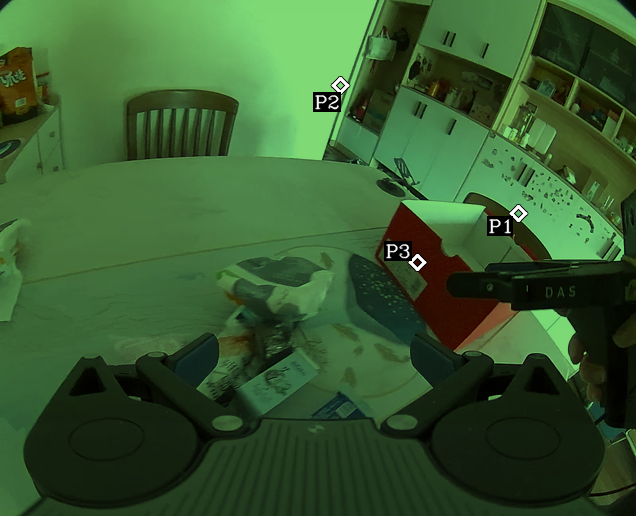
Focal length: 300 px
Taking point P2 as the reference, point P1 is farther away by 44.3 centimeters.
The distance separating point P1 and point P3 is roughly 188.2 centimeters.
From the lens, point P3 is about 41.0 centimeters away.
